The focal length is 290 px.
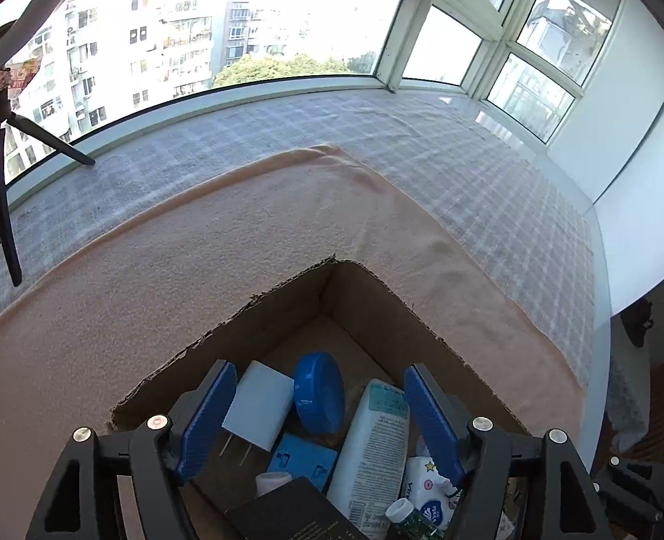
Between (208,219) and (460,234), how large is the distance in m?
0.295

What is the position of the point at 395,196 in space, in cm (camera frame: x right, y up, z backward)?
(7.7, 9.1, -33.5)

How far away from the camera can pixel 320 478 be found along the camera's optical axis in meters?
0.139

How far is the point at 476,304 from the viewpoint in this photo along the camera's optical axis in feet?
0.894

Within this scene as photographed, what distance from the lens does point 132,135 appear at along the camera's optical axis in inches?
11.99

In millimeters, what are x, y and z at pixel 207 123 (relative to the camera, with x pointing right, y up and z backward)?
(-186, 225, -363)

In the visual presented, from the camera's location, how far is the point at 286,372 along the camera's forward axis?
18.5cm

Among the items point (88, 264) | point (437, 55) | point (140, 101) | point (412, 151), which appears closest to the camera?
point (88, 264)

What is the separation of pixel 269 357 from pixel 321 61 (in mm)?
610

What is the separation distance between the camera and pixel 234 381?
0.105 meters

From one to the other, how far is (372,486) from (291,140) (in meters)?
0.399

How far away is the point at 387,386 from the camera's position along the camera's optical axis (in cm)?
17.8

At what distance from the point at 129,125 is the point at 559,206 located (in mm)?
950

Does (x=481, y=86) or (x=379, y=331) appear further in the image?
(x=481, y=86)

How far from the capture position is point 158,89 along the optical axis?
31.7 centimetres

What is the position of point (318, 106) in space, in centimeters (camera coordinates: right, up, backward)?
(-2.3, 30.4, -46.9)

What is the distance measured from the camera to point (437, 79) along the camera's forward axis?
88.4 cm

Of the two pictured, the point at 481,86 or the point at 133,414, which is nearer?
the point at 133,414

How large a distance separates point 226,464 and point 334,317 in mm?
131

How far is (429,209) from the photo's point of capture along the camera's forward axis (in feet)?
1.154

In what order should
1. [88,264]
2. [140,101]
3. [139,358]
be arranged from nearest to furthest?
[139,358] < [88,264] < [140,101]

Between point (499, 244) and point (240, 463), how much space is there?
397 mm

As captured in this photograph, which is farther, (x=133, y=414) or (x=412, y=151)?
(x=412, y=151)
